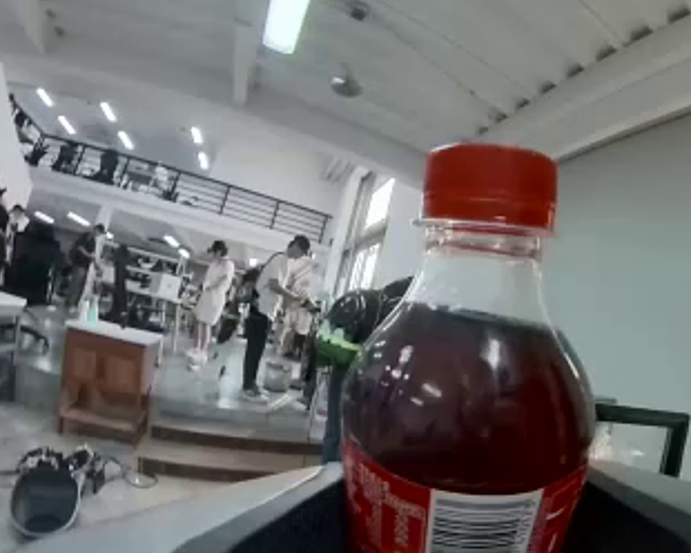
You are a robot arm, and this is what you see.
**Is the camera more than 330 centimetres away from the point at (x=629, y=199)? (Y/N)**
N

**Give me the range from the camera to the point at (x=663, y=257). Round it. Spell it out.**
one hundred ten centimetres

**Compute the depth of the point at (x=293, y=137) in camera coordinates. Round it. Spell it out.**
two hundred ninety centimetres

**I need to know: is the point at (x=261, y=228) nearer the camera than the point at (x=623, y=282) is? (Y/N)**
N

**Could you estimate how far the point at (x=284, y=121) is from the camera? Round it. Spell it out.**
two hundred seventy-six centimetres

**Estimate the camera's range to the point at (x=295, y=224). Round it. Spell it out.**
five hundred seventeen centimetres

